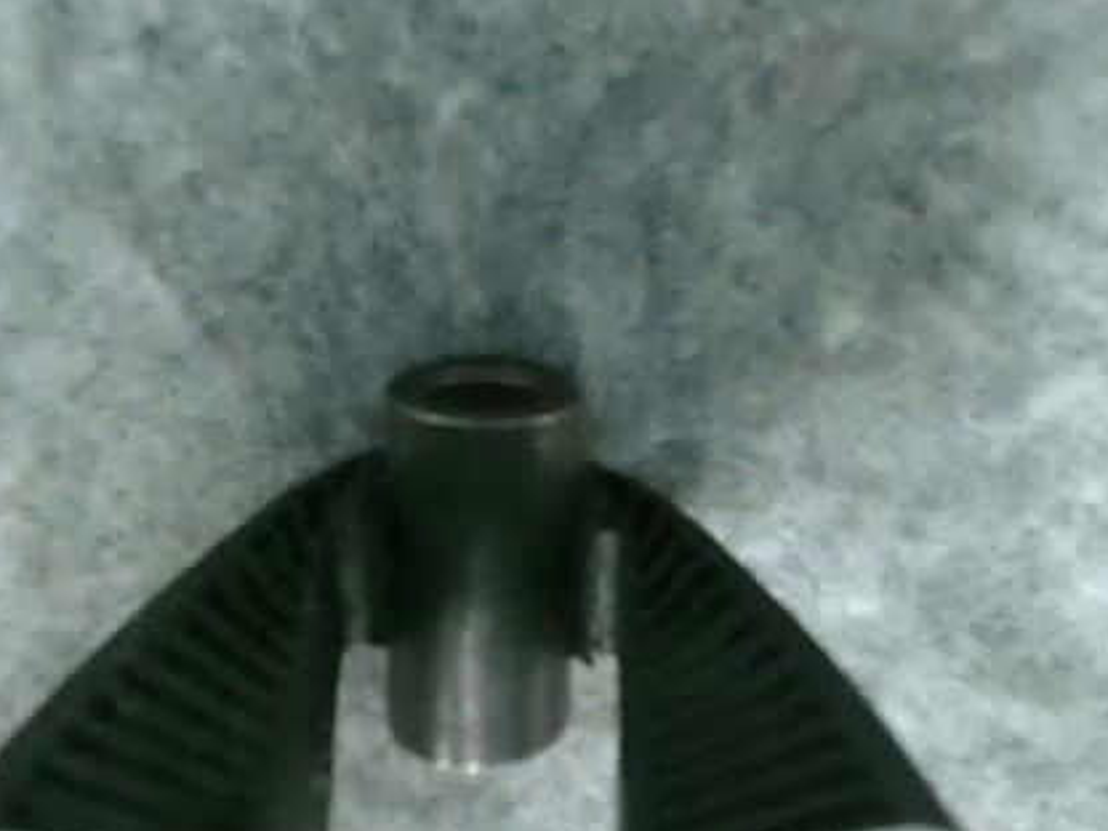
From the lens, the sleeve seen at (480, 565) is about 102 mm away.
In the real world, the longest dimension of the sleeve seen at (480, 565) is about 36 mm.
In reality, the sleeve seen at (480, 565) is 24 mm wide.
